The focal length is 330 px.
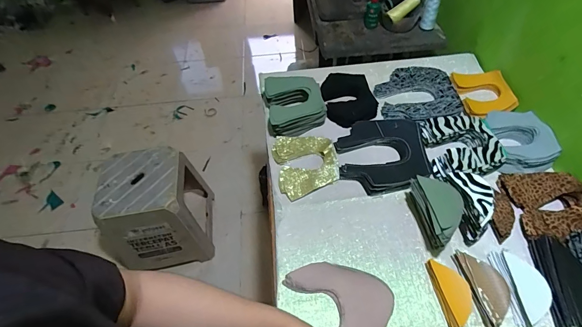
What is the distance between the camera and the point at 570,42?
59.8 centimetres

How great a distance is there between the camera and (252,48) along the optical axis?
2235mm

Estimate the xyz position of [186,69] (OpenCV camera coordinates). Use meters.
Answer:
(-0.662, -0.598, 2.113)

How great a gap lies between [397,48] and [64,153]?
5.395 ft

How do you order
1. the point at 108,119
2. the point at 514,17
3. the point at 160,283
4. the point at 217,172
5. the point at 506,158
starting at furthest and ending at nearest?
the point at 108,119 → the point at 217,172 → the point at 514,17 → the point at 506,158 → the point at 160,283

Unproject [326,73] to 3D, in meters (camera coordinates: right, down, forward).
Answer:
(0.094, -0.240, 0.876)

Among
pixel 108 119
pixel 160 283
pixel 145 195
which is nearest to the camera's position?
pixel 160 283

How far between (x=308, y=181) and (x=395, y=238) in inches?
8.10

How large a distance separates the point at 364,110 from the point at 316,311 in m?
0.470

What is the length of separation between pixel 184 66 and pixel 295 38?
0.766m

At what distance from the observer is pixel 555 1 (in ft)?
2.026

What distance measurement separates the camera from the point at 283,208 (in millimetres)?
660

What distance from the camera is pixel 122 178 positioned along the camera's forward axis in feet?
3.723

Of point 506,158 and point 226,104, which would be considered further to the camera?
point 226,104

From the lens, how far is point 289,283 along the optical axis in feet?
1.857

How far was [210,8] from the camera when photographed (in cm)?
255.0

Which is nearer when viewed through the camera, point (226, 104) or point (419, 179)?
point (419, 179)

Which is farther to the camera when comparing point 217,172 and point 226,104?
point 226,104

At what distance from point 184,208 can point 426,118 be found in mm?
842

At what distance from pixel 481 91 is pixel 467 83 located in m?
0.043

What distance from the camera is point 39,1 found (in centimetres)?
221.9

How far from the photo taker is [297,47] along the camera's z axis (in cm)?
225.9

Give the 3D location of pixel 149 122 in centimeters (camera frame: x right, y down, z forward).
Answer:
(-77.9, -22.4, 184.8)
